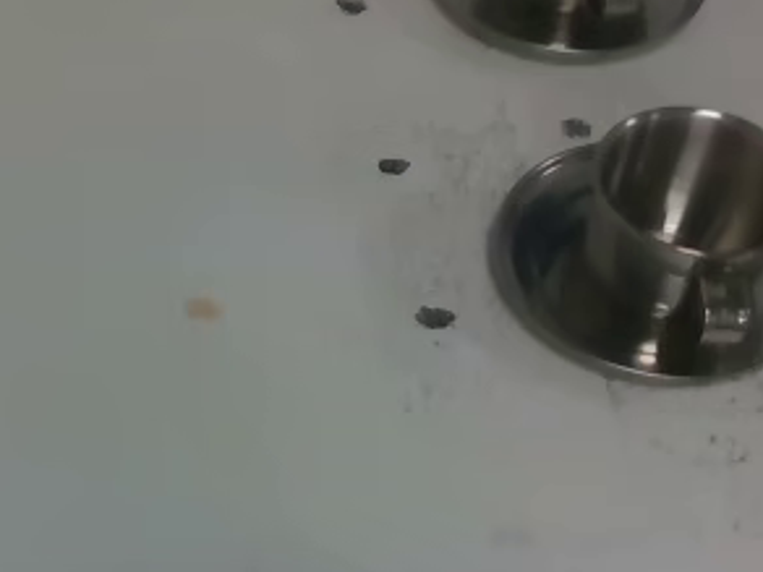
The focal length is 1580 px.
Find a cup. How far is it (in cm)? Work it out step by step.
Position in the image: (701, 194)
Edges: (682, 350), (707, 111)
Size in the image = √((707 − 682)² + (350 − 111)²) = 240 px
Actual size ≈ 7.0 cm
Distance = focal length × actual size ÷ size in the image = 1580 × 7.0 ÷ 240 = 46.1 cm
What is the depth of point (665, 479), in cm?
43.7
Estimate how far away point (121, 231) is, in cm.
48.7
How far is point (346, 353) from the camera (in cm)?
46.0
